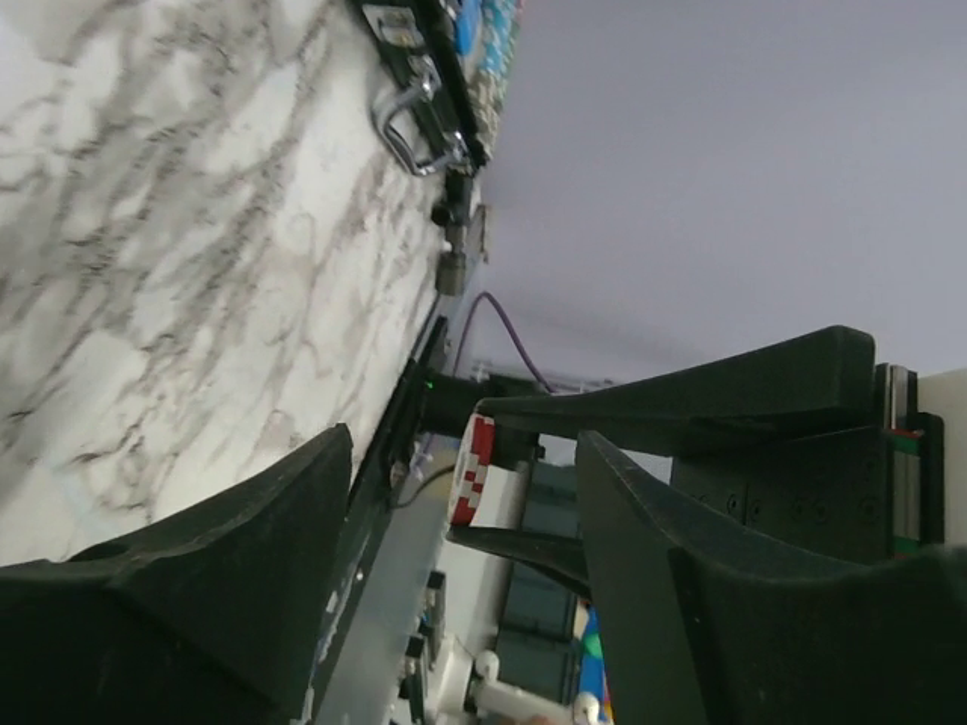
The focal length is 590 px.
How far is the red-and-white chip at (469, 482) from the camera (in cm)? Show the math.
Real size ≈ 3.6 cm
Opposite edges: (462, 525), (482, 416)
Size in pixels = sqrt((482 - 462)^2 + (525 - 416)^2) = 111 px
Depth = focal length * real size / size in pixels = 590 * 3.6 / 111 = 19.1 cm
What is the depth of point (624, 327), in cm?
88.7
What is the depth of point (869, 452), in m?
0.138
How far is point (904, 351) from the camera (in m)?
0.805
